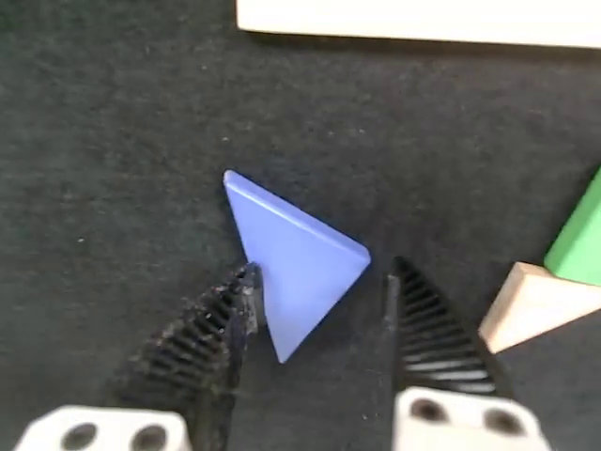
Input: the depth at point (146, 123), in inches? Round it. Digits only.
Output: 4
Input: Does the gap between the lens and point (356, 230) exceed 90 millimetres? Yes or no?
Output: Yes
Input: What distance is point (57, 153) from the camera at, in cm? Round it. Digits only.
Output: 11
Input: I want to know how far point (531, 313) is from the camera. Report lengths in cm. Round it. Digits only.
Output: 14
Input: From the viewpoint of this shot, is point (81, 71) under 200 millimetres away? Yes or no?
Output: Yes
